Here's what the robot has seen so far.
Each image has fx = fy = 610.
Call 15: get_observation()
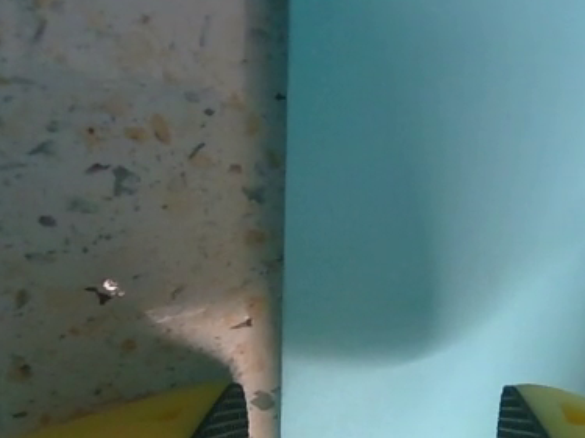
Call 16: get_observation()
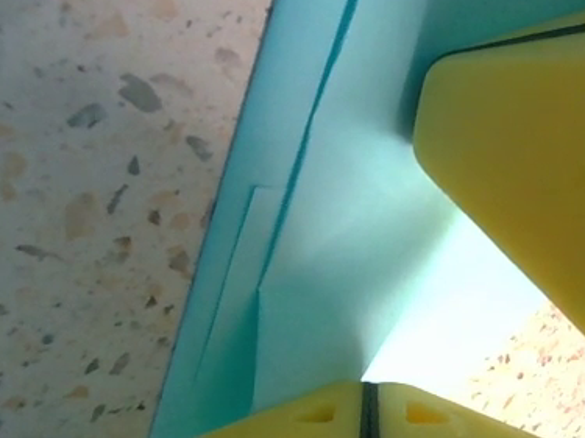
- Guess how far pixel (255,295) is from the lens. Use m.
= 0.085
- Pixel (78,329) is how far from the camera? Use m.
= 0.075
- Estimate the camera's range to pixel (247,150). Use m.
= 0.076
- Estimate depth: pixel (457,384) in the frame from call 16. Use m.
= 0.121
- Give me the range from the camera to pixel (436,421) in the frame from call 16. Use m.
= 0.075
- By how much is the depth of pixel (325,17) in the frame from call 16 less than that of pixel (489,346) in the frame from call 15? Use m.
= 0.050
